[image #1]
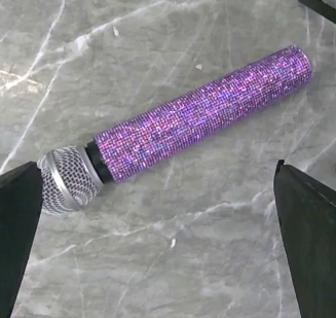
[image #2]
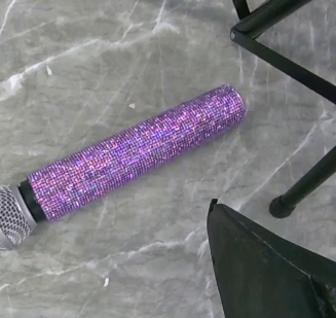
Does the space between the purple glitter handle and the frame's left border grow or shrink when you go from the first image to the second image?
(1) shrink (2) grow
1
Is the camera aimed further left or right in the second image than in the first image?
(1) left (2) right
2
